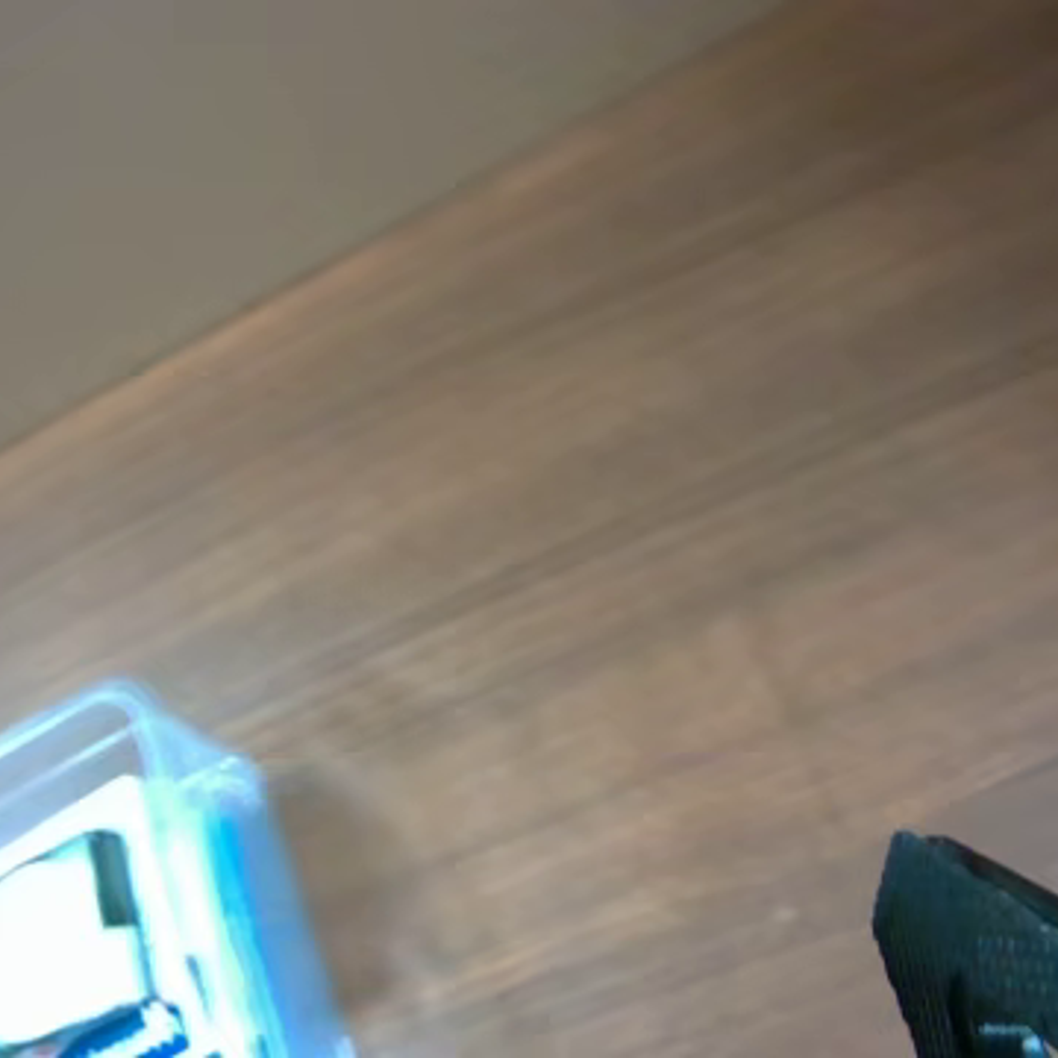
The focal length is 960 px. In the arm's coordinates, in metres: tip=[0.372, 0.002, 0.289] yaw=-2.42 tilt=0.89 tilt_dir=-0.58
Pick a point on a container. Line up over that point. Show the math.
Container: pixel (139, 953)
Going straight down, the gripper lands at: (703, 933)
Offset right in the picture ≈ -0.183 m
Offset up in the picture ≈ -0.008 m
Picture right, in the arm's axes = (cos(yaw), sin(yaw)) = (cos(-2.42), sin(-2.42)) = (-0.751, -0.661)
Picture up, in the arm's axes = (-sin(yaw), cos(yaw)) = (0.661, -0.751)
Move = offset right × picture right + offset up × picture up = -0.183 × (-0.751, -0.661) + (-0.008) × (0.661, -0.751) = (0.132, 0.127) m
Target = tip + move = (0.372, 0.002) + (0.132, 0.127) = (0.504, 0.129) m
Distance to move = √(0.132² + 0.127²) = 0.183 m
Lined up before moving (within 0.02 m)? 0.183 ≥ 0.02, so no
